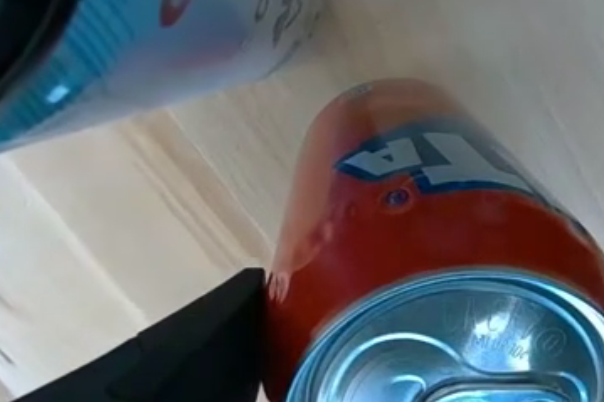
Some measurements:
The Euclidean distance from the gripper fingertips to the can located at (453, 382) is 3.0 cm.
